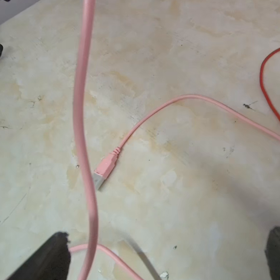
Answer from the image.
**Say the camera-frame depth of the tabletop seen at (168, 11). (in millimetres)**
Somewhere near 401 millimetres.

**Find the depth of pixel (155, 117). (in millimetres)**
Somewhere near 298 millimetres.

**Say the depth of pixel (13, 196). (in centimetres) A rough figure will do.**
Estimated at 30 centimetres.

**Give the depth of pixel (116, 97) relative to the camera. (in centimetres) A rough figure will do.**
Its depth is about 33 centimetres.

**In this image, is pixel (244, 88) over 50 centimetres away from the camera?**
No.

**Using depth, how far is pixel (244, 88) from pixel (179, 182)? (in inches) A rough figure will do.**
About 5 inches, straight-line.

